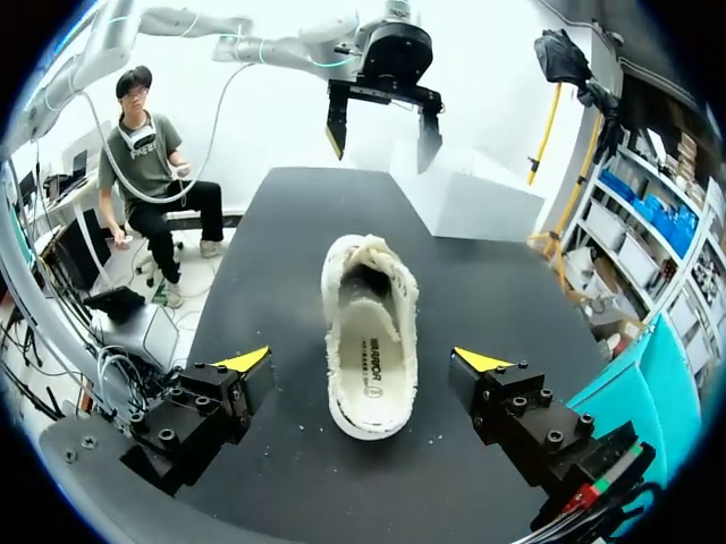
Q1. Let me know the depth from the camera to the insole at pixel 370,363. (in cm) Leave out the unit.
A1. 22.3

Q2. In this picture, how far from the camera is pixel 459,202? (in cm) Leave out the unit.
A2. 42.4

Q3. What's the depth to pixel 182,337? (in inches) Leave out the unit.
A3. 34.3

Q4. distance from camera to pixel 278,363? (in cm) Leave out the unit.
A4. 22.9

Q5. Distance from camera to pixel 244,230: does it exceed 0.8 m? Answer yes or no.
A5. No.

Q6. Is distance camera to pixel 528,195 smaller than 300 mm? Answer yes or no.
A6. No.

